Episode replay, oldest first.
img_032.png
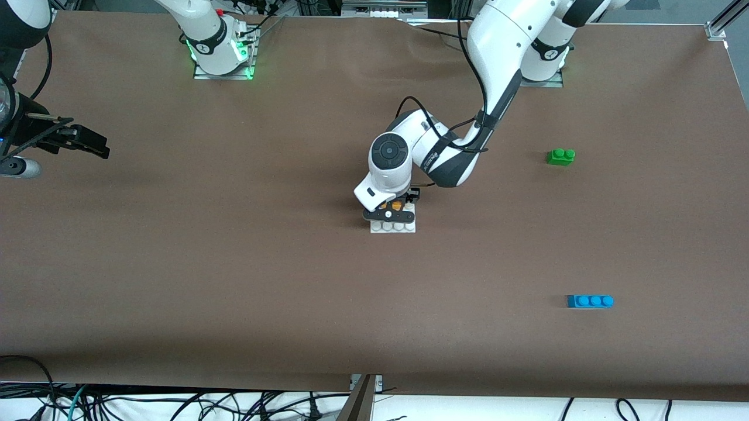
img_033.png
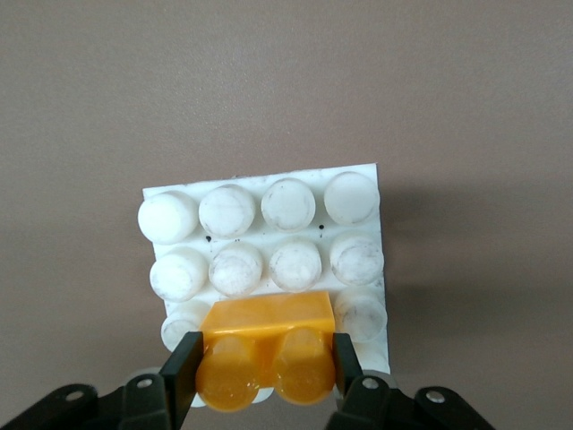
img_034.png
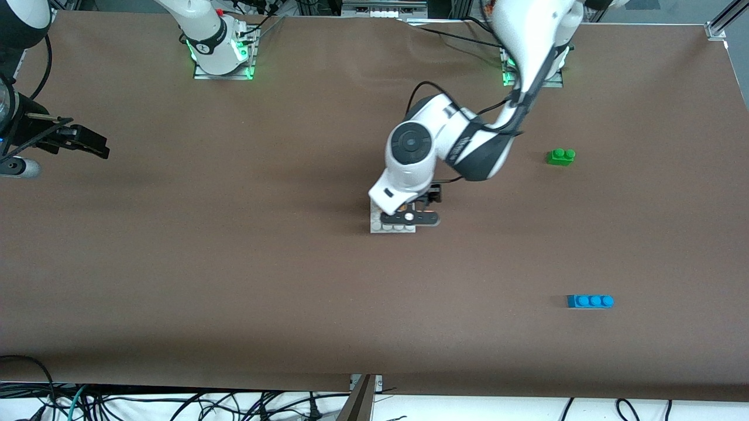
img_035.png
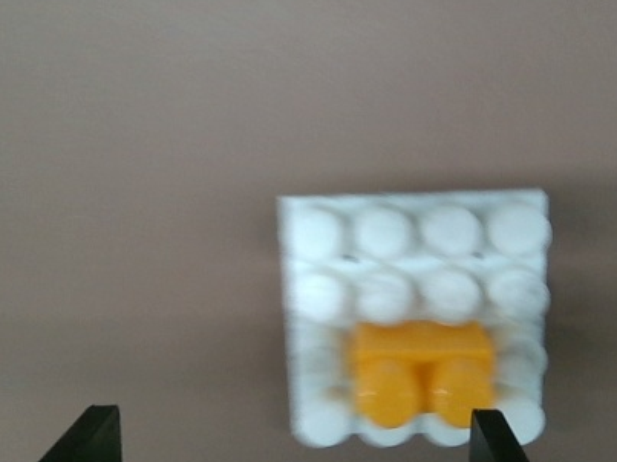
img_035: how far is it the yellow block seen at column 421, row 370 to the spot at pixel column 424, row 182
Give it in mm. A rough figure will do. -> 89
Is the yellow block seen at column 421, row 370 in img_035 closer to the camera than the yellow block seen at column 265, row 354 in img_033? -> no
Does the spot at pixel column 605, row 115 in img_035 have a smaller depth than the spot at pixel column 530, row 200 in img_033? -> no
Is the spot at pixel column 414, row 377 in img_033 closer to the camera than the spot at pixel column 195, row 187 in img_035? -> yes
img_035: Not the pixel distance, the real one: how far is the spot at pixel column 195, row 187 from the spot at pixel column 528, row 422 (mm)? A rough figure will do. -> 200
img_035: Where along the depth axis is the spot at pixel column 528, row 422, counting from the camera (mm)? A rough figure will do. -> 287
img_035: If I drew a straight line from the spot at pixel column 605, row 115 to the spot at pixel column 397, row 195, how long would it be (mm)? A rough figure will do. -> 105
